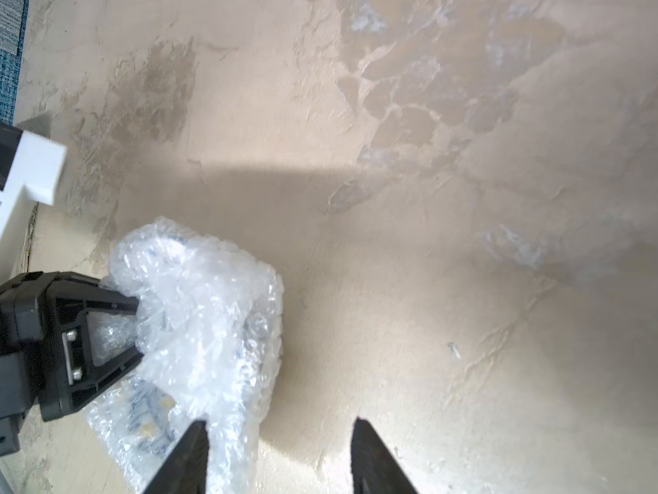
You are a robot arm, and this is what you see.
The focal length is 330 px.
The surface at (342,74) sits 196 millimetres from the camera.
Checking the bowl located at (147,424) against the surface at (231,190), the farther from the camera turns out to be the surface at (231,190).
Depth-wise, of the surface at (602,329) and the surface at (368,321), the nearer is the surface at (602,329).
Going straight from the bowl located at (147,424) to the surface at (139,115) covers 249 millimetres.
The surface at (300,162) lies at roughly 205 millimetres from the camera.
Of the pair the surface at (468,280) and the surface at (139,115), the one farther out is the surface at (139,115).
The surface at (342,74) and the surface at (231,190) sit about 99 millimetres from each other.
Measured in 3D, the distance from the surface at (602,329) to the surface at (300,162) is 155 millimetres.
